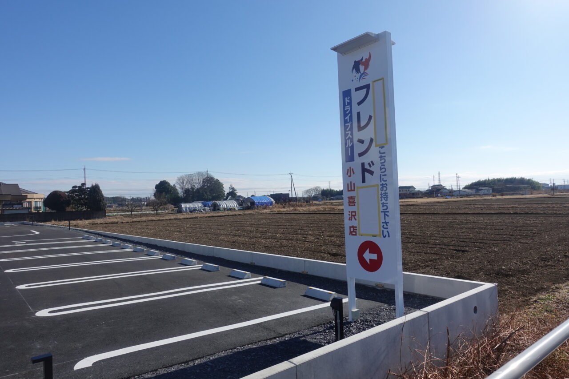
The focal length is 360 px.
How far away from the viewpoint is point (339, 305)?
383cm

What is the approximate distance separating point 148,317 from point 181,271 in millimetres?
3524

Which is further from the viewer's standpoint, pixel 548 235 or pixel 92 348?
pixel 548 235

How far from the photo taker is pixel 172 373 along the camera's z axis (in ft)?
11.7

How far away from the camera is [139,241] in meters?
15.4

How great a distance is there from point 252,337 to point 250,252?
5019 mm

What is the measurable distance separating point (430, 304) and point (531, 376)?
217 cm

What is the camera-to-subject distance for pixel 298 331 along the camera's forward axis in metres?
4.62

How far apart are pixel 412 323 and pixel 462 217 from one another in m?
21.0

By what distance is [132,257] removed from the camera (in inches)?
439

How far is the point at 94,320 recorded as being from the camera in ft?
17.1

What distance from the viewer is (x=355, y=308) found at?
16.1 feet

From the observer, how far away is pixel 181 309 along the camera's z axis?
18.5 feet

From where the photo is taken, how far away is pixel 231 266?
9227 mm

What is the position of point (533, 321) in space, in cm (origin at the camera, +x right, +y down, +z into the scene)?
(313, 166, 452)

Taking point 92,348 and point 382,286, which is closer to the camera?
point 92,348

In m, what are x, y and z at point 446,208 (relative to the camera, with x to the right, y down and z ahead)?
(15.40, 1.77, 34.19)

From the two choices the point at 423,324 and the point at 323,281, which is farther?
the point at 323,281

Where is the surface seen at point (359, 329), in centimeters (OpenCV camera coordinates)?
(96, 180, 460)

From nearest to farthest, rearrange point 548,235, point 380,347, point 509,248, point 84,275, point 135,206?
point 380,347 < point 84,275 < point 509,248 < point 548,235 < point 135,206

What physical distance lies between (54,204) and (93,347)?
52.1 meters

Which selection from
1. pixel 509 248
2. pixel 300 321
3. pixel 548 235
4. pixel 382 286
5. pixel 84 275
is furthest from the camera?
pixel 548 235

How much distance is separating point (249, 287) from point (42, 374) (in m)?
3.81
